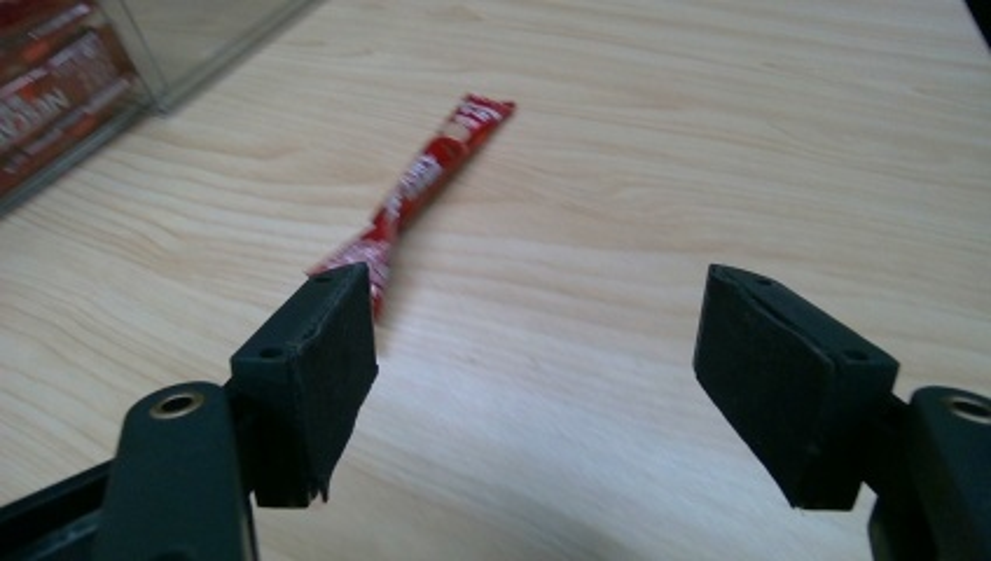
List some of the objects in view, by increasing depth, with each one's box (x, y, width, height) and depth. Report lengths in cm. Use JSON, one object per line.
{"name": "clear plastic container", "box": [0, 0, 320, 213], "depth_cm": 21.5}
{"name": "red snack package", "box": [0, 28, 129, 124], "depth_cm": 22.4}
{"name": "red snack package", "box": [0, 75, 136, 121], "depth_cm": 22.5}
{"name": "red snack package", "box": [306, 94, 208, 224], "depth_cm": 23.6}

